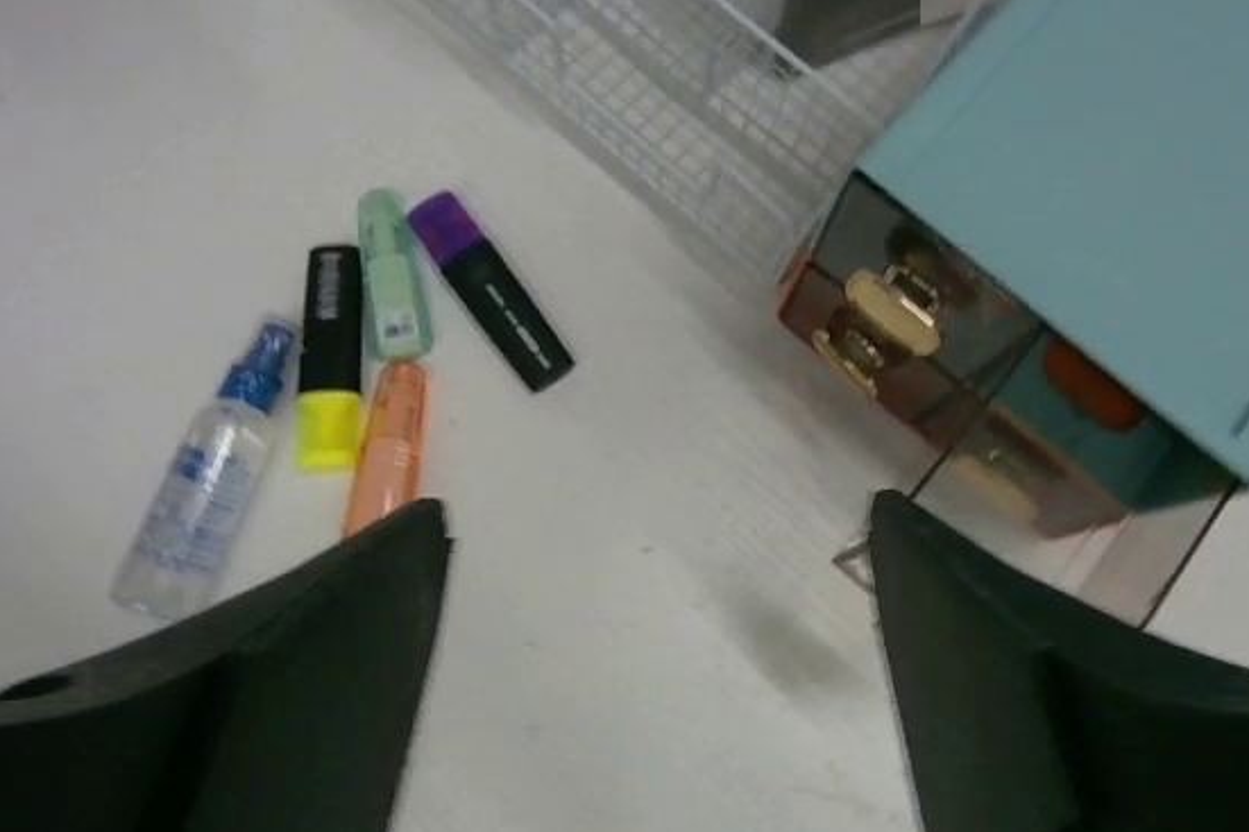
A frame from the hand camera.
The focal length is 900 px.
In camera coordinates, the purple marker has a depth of 16 in.
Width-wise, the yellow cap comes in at 1 in.
